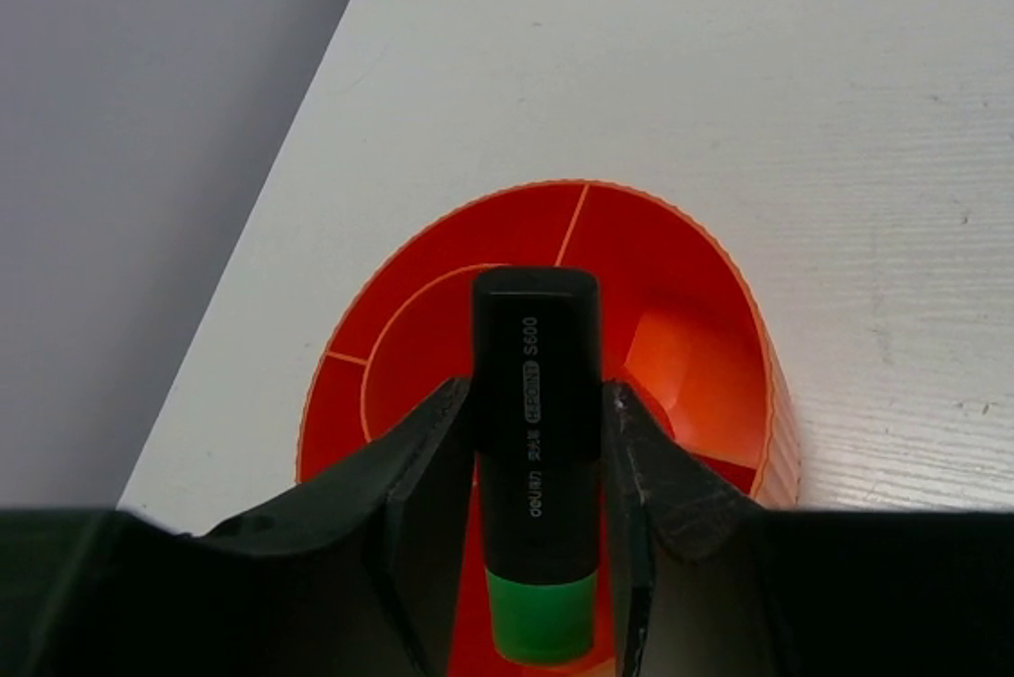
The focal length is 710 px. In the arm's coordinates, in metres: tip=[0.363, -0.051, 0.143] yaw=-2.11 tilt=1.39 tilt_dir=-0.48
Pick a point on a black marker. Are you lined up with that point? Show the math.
Black marker: at (534, 313)
Where the gripper would land, going straight down: (538, 395)
Offset right in the image ≈ 0.009 m
Offset up in the image ≈ 0.005 m
Image right, in the arm's axes = (cos(yaw), sin(yaw)) = (cos(-2.11), sin(-2.11)) = (-0.513, -0.858)
Image up, in the arm's axes = (-sin(yaw), cos(yaw)) = (0.858, -0.513)
Move = offset right × image right + offset up × image up = 0.009 × (-0.513, -0.858) + 0.005 × (0.858, -0.513) = (0.000, -0.010) m
Goal = tip + move = (0.363, -0.051) + (0.000, -0.010) = (0.363, -0.061) m
Distance to move = √(0.000² + (-0.010)²) = 0.010 m
Lined up (within 0.02 m)? 0.010 < 0.02, so yes
